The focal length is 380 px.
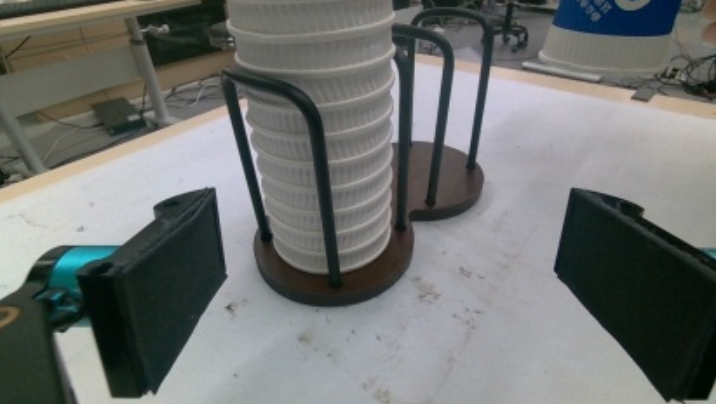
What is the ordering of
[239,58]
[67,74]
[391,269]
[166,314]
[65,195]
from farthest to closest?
[67,74] > [65,195] > [391,269] > [239,58] > [166,314]

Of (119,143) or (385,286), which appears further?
(119,143)

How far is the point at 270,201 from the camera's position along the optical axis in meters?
0.215

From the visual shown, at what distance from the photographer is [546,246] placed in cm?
26.1

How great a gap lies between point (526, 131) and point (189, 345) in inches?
14.68

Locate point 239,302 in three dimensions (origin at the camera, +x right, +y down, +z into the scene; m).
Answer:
(-0.071, 0.060, 0.227)

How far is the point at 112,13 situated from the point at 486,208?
1410mm

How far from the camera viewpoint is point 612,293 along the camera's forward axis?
0.261 feet

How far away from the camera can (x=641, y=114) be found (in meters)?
0.436

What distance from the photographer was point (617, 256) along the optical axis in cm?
7.8

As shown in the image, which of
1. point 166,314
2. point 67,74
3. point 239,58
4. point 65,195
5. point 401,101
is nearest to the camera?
point 166,314

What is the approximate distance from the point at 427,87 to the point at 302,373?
42.8 cm

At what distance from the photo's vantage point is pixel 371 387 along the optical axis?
184mm

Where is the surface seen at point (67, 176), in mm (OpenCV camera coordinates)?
(-273, -24, 350)

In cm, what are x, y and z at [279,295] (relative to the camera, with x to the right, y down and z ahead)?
(-4.8, 5.7, 23.1)

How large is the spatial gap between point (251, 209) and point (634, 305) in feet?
0.879

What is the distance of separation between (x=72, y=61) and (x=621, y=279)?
1996 mm

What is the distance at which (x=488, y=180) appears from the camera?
0.330m

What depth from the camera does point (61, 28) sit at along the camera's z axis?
111.3 centimetres

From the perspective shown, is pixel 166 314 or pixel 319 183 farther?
pixel 319 183

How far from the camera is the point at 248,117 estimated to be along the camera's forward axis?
194mm

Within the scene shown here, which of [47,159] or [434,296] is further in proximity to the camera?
[47,159]

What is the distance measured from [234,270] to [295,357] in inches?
3.13
